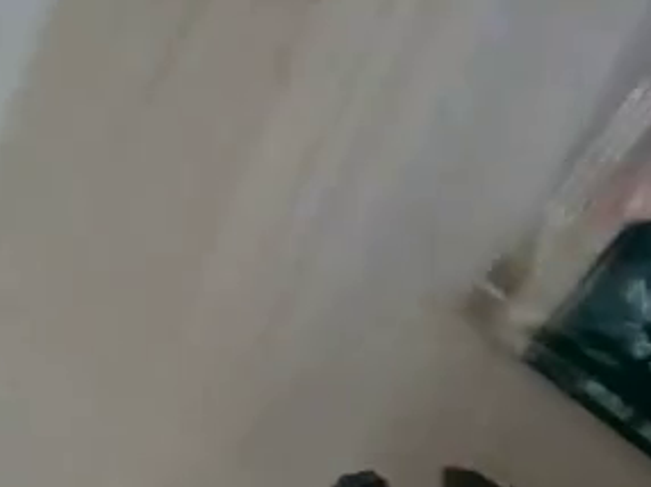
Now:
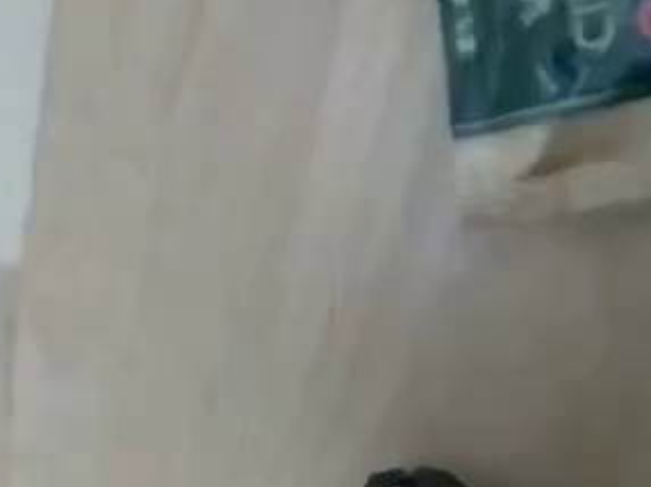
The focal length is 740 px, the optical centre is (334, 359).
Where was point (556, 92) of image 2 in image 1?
moved
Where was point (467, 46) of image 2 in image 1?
moved
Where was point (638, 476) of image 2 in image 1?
out of view
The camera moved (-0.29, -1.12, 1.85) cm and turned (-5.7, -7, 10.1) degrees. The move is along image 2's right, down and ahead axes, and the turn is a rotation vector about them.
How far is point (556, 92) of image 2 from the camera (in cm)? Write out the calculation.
Same point in image 1: it moved, so can't triangulate
Depth ~ 8.7 cm
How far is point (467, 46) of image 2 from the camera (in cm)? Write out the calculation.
Same point in image 1: it moved, so can't triangulate
Depth ~ 9.0 cm
